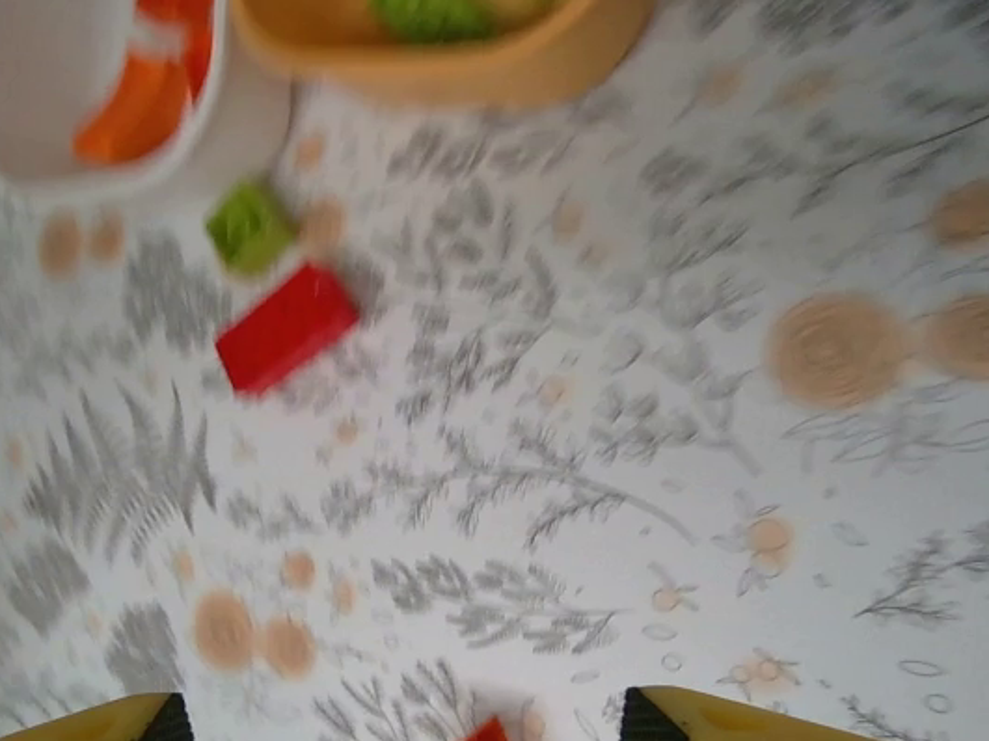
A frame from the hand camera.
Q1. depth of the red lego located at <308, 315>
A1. about 0.32 m

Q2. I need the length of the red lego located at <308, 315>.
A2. about 0.07 m

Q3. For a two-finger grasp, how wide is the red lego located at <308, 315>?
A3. about 0.03 m

